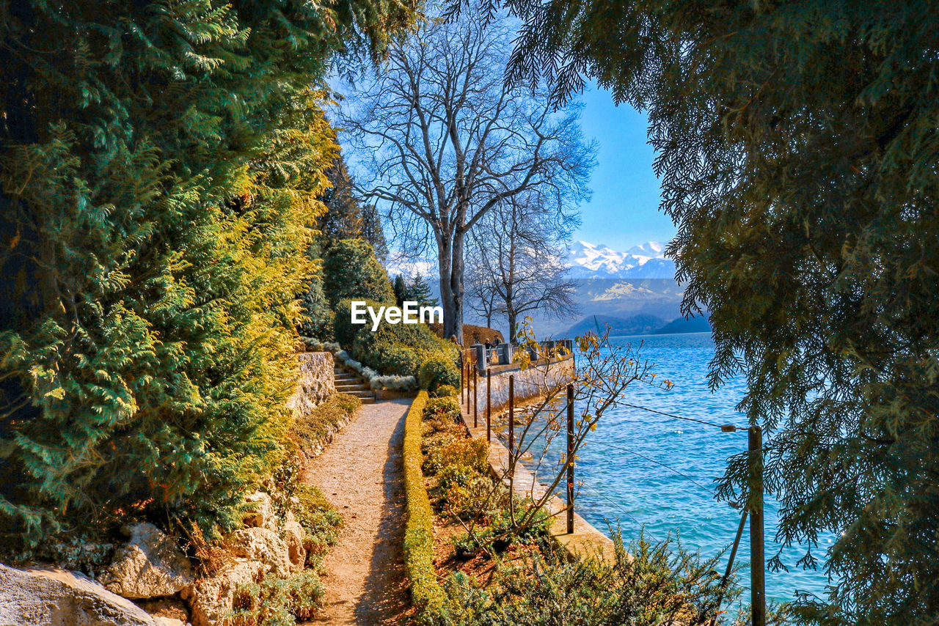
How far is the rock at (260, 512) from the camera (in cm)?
389.5
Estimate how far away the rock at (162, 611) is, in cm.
283.6
